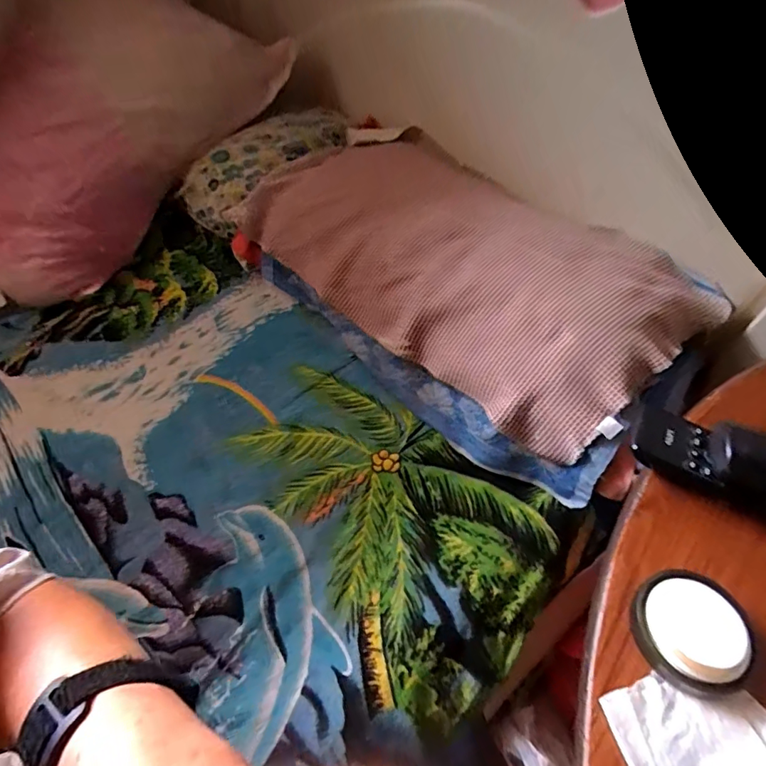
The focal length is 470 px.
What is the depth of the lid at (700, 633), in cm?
27.9
